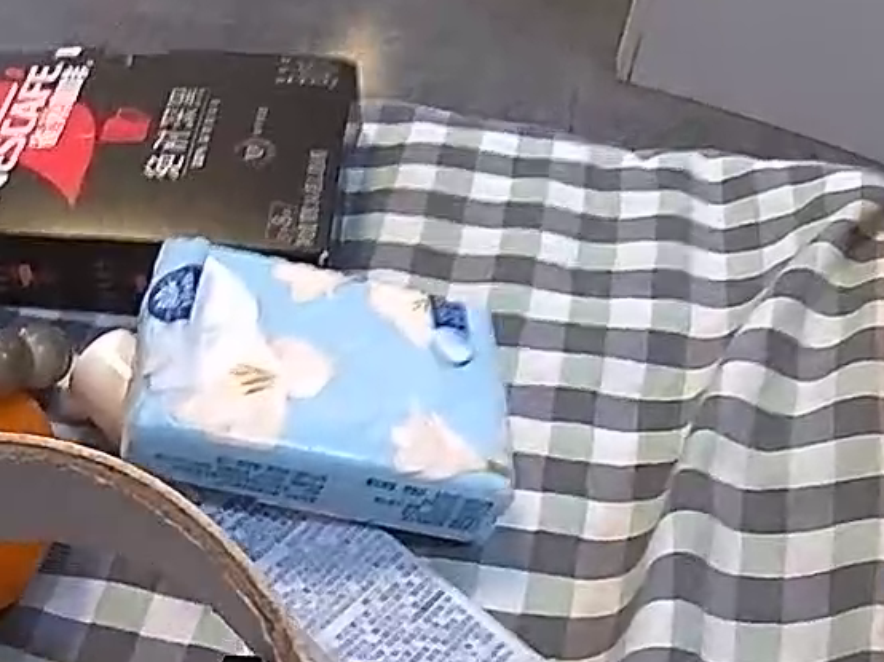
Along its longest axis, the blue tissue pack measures 7 centimeters.
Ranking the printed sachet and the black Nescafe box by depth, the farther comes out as the black Nescafe box.
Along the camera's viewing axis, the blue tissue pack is 19 centimeters out.
